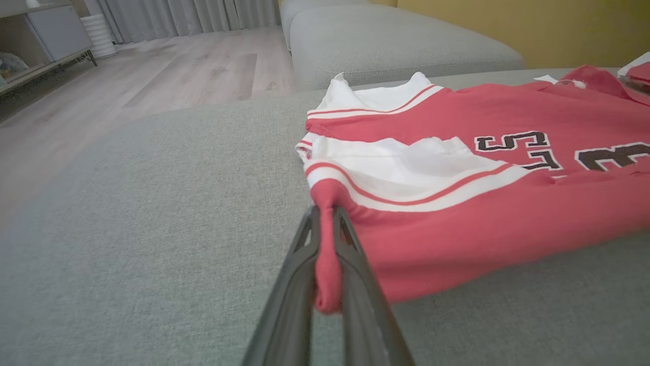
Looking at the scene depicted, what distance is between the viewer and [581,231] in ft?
0.391

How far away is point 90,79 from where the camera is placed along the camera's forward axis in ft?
5.904

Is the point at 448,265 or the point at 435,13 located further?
the point at 435,13

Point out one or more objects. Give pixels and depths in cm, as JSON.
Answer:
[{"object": "garment", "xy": [456, 203], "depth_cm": 14.1}]

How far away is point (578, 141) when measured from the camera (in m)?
0.201

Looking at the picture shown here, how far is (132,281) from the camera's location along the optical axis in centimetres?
14.8

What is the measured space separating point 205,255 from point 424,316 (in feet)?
0.435

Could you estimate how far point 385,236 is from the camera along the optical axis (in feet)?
0.399

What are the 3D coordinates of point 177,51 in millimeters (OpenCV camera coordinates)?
(-1399, -1358, 2301)

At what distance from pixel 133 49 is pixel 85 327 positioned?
136.61 inches

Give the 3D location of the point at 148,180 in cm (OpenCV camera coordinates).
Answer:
(-16.1, -1.2, 22.2)

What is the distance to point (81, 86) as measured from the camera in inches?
66.84

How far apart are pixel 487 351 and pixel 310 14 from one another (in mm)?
1339

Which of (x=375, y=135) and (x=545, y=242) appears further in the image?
(x=375, y=135)

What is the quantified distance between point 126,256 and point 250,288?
9.4cm

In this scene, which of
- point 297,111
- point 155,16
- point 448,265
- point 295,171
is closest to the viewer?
point 448,265

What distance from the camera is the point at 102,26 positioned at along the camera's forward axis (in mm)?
2219

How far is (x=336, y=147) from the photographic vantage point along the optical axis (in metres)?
0.205
